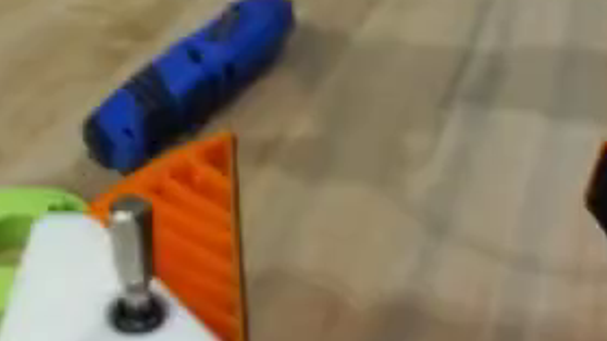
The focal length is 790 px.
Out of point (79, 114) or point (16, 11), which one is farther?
point (16, 11)

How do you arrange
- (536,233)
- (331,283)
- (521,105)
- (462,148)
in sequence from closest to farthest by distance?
(331,283) → (536,233) → (462,148) → (521,105)

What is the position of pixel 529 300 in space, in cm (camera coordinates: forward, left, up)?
(40.5, -10.9, -6.3)

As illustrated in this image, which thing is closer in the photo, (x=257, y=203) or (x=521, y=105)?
(x=257, y=203)

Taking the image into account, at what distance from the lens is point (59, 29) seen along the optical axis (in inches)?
23.46

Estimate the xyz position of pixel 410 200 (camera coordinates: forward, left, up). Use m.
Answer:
(0.460, -0.060, -0.017)

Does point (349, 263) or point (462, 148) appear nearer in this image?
point (349, 263)

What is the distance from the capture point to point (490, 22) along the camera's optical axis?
644 millimetres

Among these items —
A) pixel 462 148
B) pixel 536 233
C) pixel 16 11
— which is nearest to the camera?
pixel 536 233

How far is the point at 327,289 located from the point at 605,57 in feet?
1.08

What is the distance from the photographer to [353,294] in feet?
1.31

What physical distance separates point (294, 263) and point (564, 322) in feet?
0.43

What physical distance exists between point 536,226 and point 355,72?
18.1 centimetres

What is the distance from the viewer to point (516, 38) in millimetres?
626

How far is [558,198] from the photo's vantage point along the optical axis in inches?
18.43

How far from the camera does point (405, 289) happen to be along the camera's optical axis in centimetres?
40.4

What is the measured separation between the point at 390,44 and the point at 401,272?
9.56 inches

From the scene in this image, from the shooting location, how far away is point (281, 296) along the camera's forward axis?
1.291 feet

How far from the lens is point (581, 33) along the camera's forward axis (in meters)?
0.64

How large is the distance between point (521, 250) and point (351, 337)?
0.11m

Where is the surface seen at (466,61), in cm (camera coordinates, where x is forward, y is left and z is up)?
(59.0, -11.9, 8.0)

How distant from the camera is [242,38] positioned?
0.53 metres

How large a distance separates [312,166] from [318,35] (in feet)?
0.56
